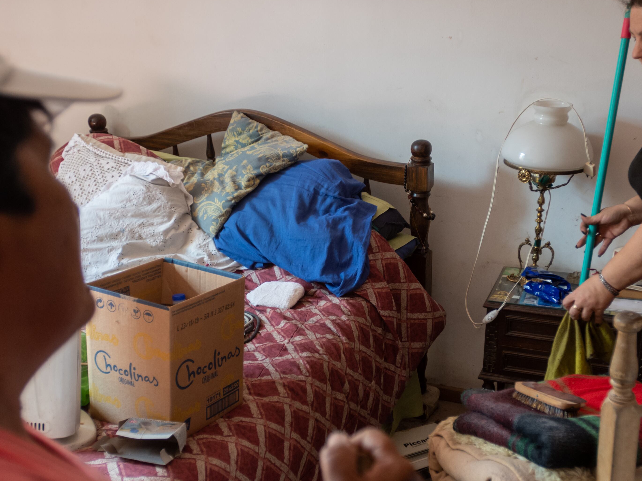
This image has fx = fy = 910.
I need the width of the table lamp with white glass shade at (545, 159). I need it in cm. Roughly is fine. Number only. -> 26
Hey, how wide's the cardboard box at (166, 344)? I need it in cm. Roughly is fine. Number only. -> 35
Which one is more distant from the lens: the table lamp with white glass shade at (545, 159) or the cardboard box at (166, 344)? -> table lamp with white glass shade
